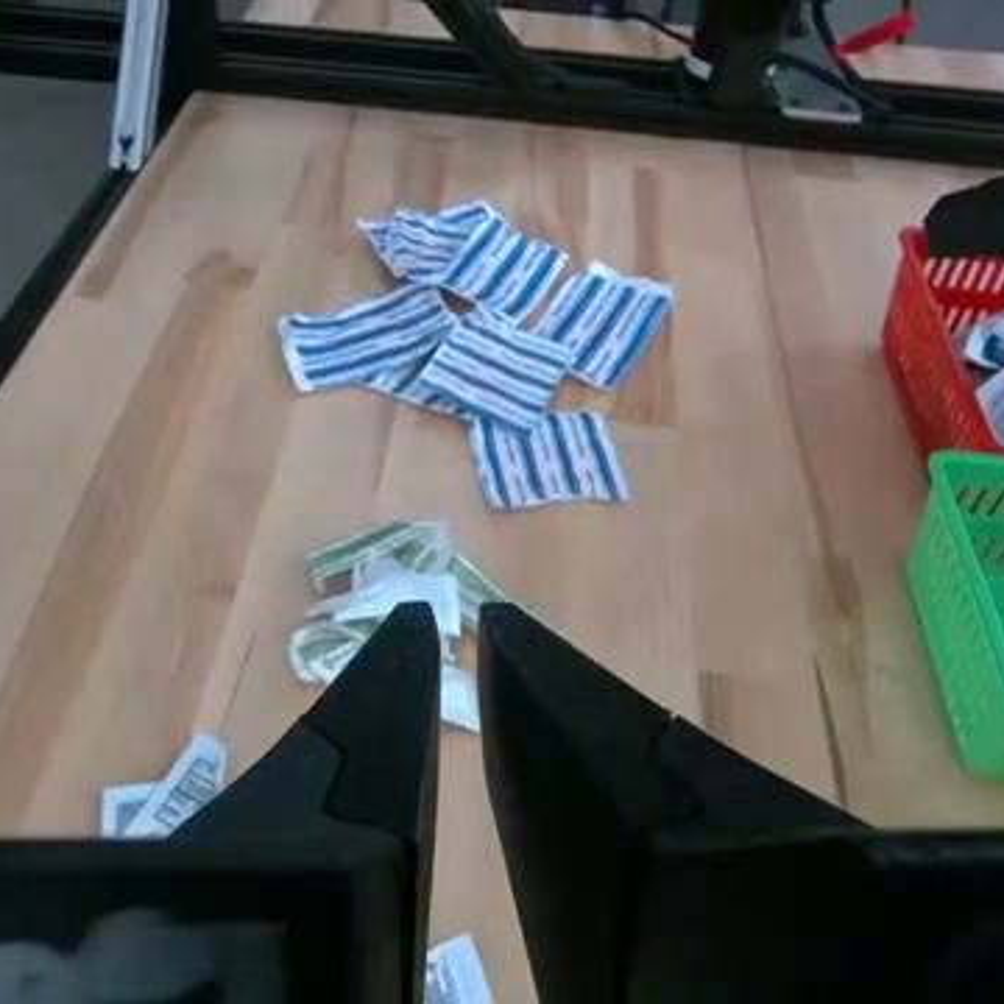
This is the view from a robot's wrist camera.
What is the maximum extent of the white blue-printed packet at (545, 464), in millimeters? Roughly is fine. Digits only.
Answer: 63
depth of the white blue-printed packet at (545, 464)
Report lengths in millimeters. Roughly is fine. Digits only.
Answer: 399
